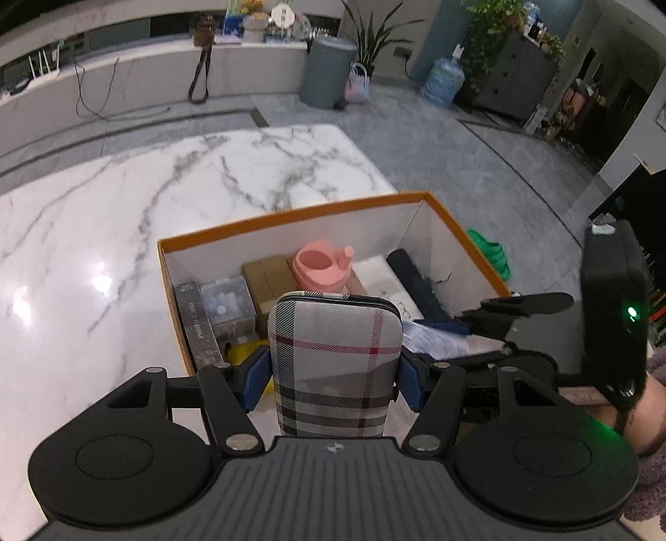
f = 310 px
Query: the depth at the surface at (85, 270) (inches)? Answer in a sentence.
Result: The distance from the camera to the surface at (85, 270) is 11.5 in.
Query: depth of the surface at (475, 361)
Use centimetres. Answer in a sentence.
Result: The surface at (475, 361) has a depth from the camera of 16.6 cm.
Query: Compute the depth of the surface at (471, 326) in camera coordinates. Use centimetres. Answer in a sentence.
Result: In camera coordinates, the surface at (471, 326) has a depth of 21.9 cm.
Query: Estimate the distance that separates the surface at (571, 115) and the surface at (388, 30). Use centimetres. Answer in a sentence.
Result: The distance of the surface at (571, 115) from the surface at (388, 30) is about 288.6 cm.
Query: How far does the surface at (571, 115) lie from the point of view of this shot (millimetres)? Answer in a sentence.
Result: The z-distance from the camera to the surface at (571, 115) is 2619 mm.
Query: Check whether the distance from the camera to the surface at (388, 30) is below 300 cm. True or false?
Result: True.
